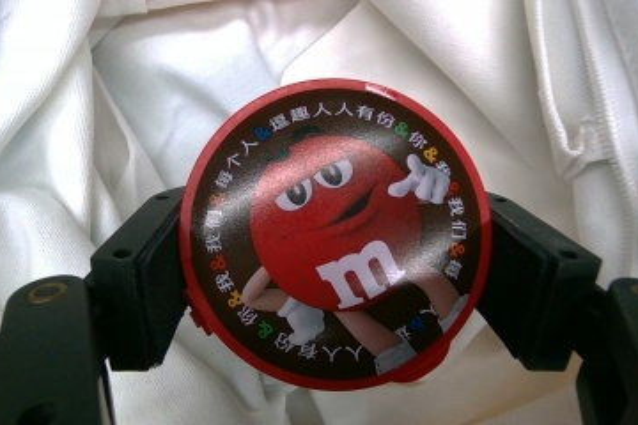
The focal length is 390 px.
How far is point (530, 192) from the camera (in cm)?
16.5
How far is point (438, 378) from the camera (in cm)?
15.7
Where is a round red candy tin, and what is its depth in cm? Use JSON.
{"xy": [334, 225], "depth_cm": 6.8}
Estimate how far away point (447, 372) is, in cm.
15.9
